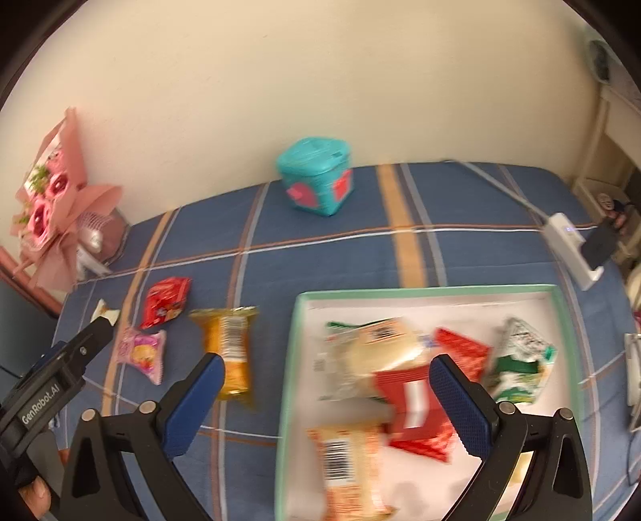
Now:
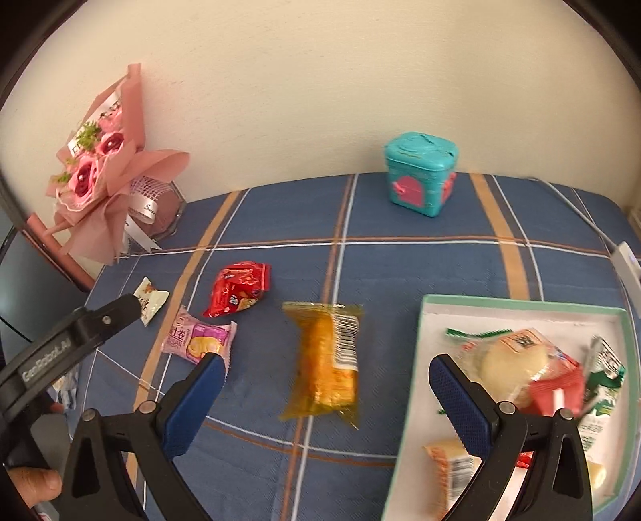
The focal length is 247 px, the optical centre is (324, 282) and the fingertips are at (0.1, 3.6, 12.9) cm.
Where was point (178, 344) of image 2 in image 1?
[125, 354]
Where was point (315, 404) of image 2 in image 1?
[219, 393]
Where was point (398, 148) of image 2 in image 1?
[286, 158]
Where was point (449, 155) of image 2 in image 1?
[333, 156]
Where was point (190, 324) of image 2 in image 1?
[132, 336]
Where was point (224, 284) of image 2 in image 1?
[152, 300]
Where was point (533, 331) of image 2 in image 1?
[400, 320]
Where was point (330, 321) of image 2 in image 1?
[218, 323]
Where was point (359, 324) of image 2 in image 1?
[250, 323]
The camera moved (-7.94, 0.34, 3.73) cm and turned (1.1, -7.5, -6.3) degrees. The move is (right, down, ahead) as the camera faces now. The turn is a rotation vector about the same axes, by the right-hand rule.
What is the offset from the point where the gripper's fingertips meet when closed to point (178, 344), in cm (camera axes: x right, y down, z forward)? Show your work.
In image 1: (125, 354)
Lens distortion: too large to triangulate
Depth by eye ≈ 23.1 cm
Right of the camera ≈ -16.1 cm
Down from the camera ≈ 6.9 cm
Offset = (right, down, depth) - fingertips = (-16.1, 6.9, 23.1) - (0.1, 3.6, 12.9) = (-16.2, 3.3, 10.2) cm
If I closed now, would that point be between the fingertips? no
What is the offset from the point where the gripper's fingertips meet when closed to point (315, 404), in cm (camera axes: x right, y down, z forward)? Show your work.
In image 1: (219, 393)
Lens distortion: too large to triangulate
Depth by eye ≈ 16.3 cm
Right of the camera ≈ -0.7 cm
Down from the camera ≈ 8.8 cm
Offset = (right, down, depth) - fingertips = (-0.7, 8.8, 16.3) - (0.1, 3.6, 12.9) = (-0.8, 5.2, 3.4) cm
If I closed now, would that point be between the fingertips? no
